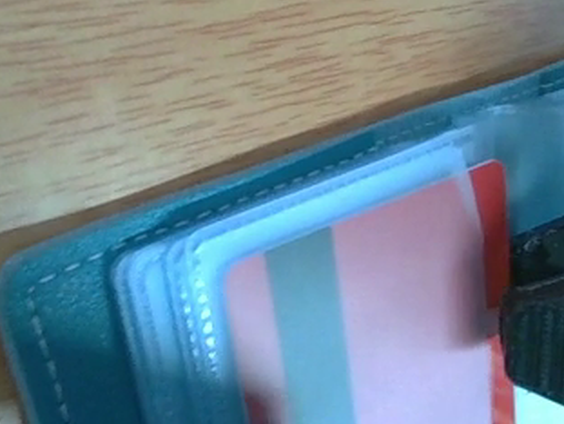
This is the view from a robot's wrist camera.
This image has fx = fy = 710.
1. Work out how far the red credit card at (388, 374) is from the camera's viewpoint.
107 millimetres
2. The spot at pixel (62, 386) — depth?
81 millimetres
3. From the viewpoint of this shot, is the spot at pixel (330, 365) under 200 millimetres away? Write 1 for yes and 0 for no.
1
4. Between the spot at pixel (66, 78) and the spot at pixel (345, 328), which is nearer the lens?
the spot at pixel (66, 78)
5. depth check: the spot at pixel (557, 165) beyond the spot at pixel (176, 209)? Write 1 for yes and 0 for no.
1
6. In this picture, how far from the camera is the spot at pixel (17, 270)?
77 millimetres
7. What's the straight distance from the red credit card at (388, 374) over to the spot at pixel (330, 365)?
12 millimetres
